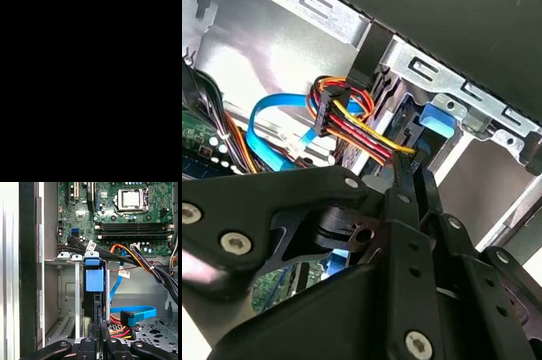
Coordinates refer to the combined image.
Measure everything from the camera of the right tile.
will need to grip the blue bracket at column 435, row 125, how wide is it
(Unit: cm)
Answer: Around 1.0 cm.
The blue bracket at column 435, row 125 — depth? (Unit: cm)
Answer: Around 15.8 cm.
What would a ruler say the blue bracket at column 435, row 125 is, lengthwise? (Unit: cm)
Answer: Around 1.6 cm.
